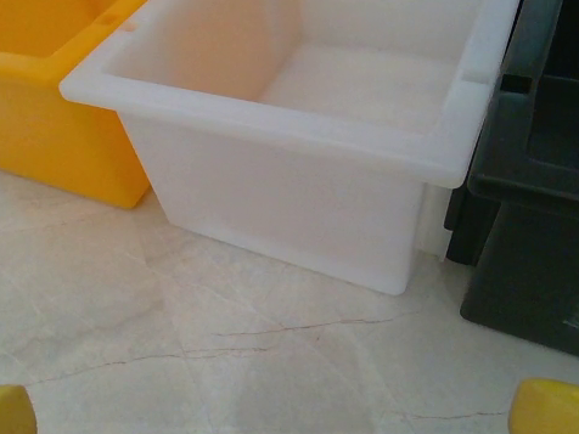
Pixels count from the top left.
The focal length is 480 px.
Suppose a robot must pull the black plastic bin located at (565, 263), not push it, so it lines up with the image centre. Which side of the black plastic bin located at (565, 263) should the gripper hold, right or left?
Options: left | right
left
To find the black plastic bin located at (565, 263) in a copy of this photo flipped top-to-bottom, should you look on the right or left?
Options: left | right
right
